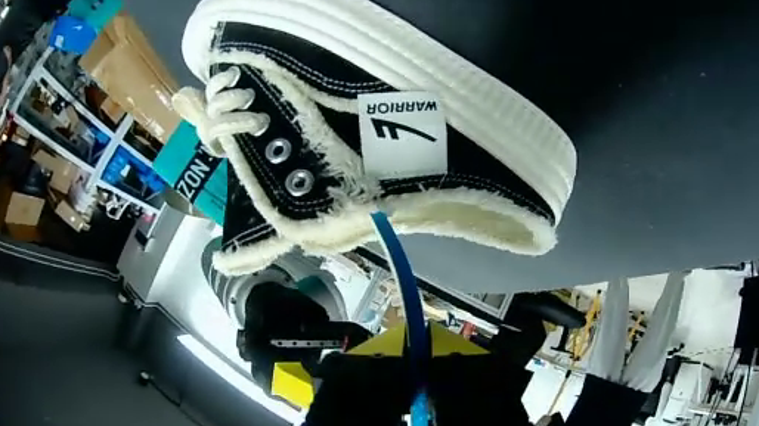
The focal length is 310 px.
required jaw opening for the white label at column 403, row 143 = 3.3 centimeters.
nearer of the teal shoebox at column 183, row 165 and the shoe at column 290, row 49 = The shoe.
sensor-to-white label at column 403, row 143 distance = 12.0 centimeters.
